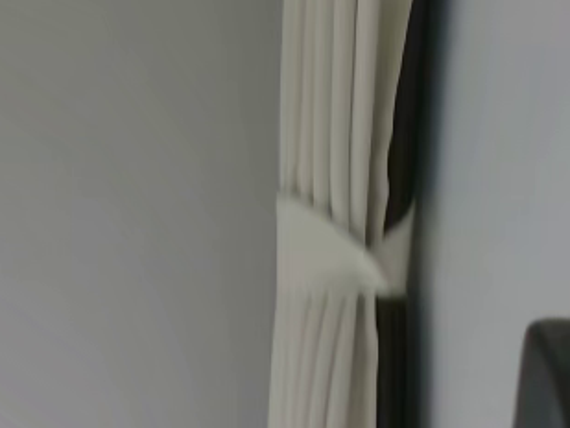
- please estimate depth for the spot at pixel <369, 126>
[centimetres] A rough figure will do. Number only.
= 89
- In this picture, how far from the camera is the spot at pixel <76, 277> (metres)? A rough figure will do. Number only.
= 1.15
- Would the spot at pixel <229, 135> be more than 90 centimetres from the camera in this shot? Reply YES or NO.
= YES
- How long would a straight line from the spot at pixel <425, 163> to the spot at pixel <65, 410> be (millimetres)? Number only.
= 473
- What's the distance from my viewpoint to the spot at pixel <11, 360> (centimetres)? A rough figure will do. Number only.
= 114
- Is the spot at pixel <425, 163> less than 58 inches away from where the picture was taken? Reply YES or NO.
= YES
